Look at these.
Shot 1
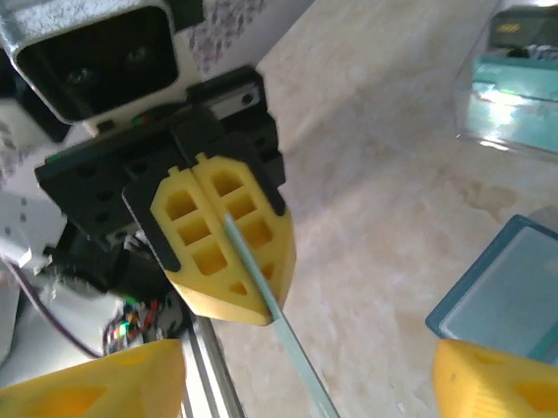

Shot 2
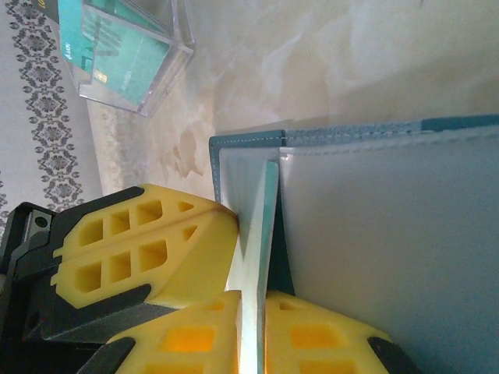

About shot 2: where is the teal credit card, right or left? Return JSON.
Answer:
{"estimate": "left"}
